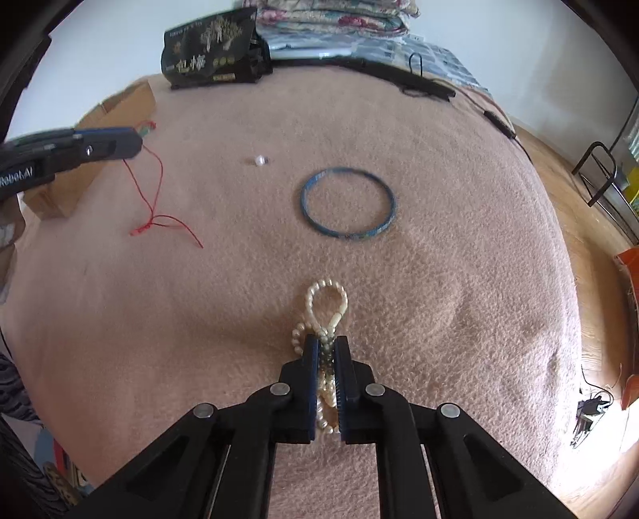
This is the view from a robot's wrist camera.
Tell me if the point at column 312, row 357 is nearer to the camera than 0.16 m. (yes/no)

Yes.

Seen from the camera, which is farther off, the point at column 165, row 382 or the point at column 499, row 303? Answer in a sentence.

In this photo, of the point at column 165, row 382 and the point at column 499, row 303, the more distant one is the point at column 499, row 303.

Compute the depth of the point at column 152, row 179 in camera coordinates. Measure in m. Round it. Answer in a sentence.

The camera depth at the point at column 152, row 179 is 0.19 m.

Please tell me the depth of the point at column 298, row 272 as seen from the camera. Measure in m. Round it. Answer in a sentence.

Relative to the camera, the point at column 298, row 272 sits at a depth of 0.15 m.

